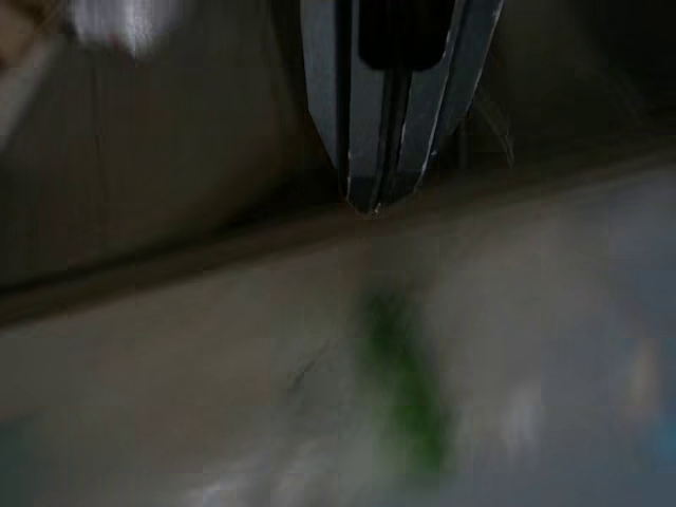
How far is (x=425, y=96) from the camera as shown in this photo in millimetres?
71

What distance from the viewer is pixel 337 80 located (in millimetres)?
71

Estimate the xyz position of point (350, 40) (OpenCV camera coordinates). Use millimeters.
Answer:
(2, -34, 65)

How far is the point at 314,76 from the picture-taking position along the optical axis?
2.94 inches

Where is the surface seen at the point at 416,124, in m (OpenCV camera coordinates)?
(0.014, -0.025, 0.076)

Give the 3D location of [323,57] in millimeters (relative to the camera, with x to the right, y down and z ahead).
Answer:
(-3, -34, 69)

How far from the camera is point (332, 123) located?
79mm

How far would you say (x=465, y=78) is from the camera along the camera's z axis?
6.8cm

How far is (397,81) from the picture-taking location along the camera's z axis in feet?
0.228

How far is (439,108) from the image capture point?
7.3 cm

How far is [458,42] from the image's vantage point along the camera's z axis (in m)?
0.065

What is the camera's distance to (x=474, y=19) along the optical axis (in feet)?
0.206
